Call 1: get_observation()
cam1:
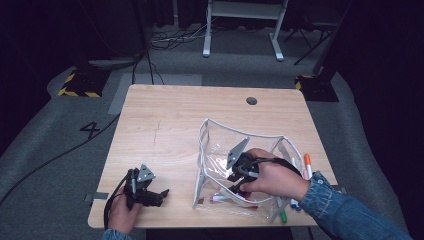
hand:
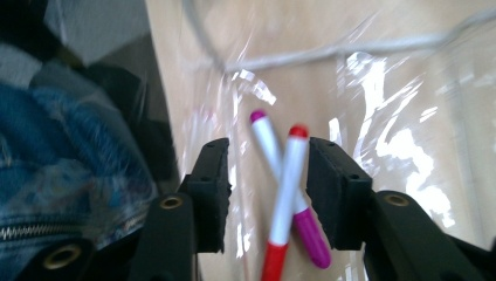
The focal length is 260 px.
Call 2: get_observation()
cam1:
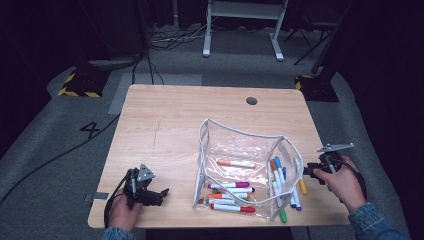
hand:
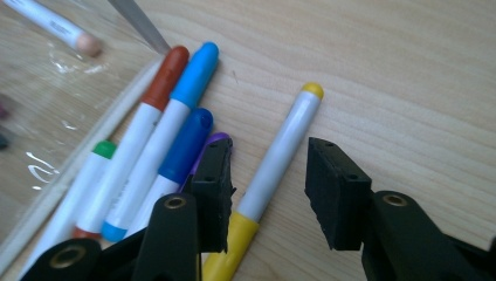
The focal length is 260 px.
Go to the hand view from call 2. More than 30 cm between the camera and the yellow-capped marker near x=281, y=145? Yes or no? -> No.
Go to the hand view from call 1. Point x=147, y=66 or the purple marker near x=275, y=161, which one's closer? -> Closer: the purple marker near x=275, y=161
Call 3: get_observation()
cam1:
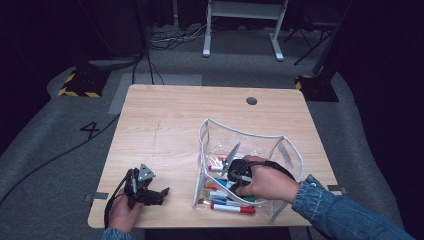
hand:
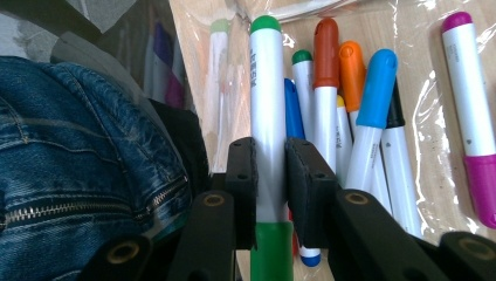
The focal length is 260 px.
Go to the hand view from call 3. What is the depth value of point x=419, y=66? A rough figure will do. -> 17 cm, roughly.
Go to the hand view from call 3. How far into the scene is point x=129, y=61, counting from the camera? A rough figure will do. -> The depth is 29 cm.
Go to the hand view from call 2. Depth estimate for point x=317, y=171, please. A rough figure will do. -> Roughly 9 cm.
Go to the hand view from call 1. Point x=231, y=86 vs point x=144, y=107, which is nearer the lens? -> Point x=231, y=86 is closer.
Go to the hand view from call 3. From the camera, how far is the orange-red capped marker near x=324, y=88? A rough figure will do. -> 16 cm, roughly.
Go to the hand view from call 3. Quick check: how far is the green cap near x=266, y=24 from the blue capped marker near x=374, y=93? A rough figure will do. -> Looks like 8 cm.
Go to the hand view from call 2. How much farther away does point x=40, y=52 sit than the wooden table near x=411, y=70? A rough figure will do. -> Approximately 3 cm.
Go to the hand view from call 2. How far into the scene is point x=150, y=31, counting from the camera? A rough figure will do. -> Point x=150, y=31 sits about 16 cm away.
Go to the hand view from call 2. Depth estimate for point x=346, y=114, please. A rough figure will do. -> Around 16 cm.
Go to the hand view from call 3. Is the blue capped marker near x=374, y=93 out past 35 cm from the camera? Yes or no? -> No.
